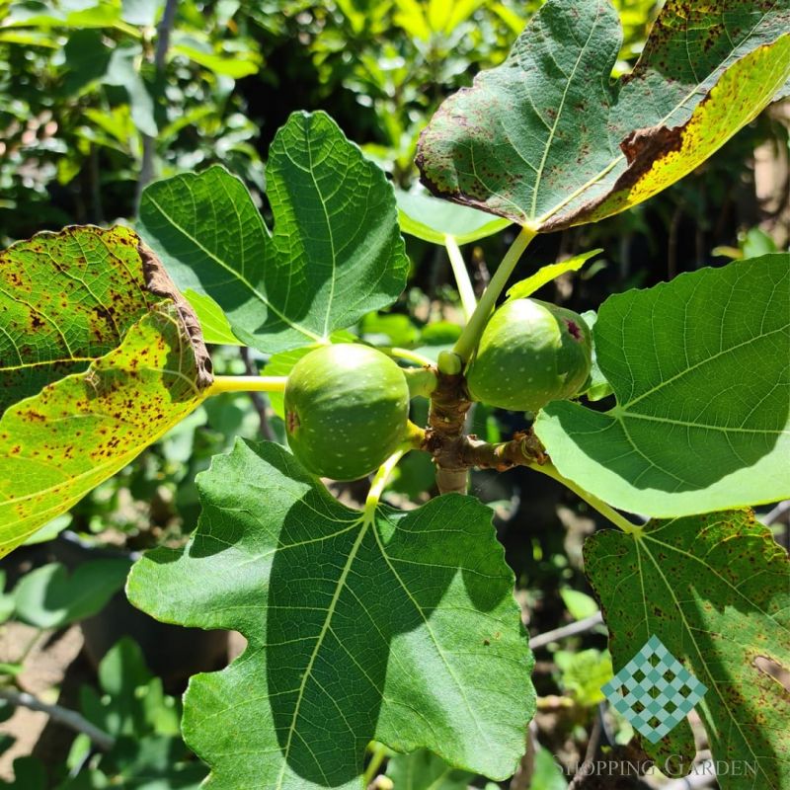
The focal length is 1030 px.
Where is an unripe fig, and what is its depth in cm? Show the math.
Pixel: (346, 410)
Endpoints: (332, 478), (357, 346)
Size in the image = sqrt((357 - 332)**2 + (478 - 346)**2) = 134 px
Real size ~ 4.1 cm
Distance from the camera = focal length * real size / size in the image = 1030 * 4.1 / 134 = 31.5 cm
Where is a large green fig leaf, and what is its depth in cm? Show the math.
Pixel: (301, 247)
Endpoints: (143, 237), (402, 239)
Size in the image = sqrt((402 - 143)**2 + (239 - 237)**2) = 259 px
Real size ~ 9.6 cm
Distance from the camera = focal length * real size / size in the image = 1030 * 9.6 / 259 = 38.2 cm
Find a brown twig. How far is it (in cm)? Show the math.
Pixel: (468, 445)
Endpoints: (429, 413), (541, 464)
Size in the image = sqrt((541 - 429)**2 + (464 - 413)**2) = 123 px
Real size ~ 4.3 cm
Distance from the camera = focal length * real size / size in the image = 1030 * 4.3 / 123 = 36.0 cm
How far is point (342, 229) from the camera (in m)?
0.381
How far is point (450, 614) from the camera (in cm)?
32.0
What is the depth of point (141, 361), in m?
0.293
